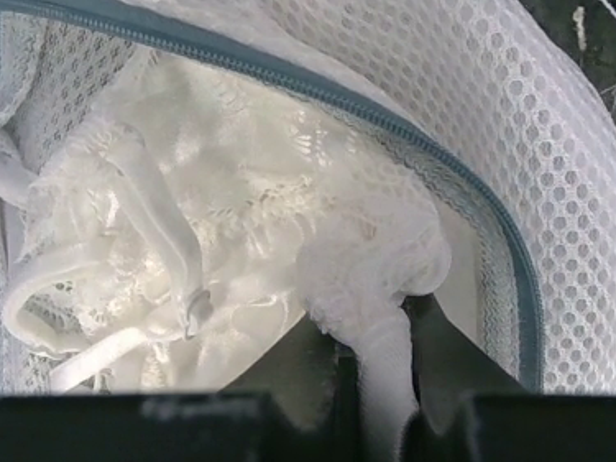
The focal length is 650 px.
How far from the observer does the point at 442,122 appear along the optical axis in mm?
133

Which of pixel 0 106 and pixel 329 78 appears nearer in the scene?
pixel 329 78

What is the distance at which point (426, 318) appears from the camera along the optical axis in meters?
0.11

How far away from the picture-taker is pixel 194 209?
5.65 inches

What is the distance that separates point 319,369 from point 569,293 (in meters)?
0.08

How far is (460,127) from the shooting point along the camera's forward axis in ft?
0.43

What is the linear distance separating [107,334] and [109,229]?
0.092ft

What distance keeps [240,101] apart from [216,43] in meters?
0.02

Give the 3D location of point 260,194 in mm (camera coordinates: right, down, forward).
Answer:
(-10, -8, 136)

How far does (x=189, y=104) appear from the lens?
0.475 ft

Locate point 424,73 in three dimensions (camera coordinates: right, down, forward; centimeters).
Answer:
(2.4, -3.3, 13.1)

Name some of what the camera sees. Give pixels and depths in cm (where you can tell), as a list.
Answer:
- bra (186, 224): 14.2 cm
- grey-zipped mesh wall (513, 92)

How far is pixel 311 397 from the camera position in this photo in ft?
0.26

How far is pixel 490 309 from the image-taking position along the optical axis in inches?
5.62

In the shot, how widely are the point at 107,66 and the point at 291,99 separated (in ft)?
0.15

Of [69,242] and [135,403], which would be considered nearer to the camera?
[135,403]

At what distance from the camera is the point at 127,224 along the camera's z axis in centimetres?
14.7

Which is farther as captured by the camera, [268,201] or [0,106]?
[0,106]
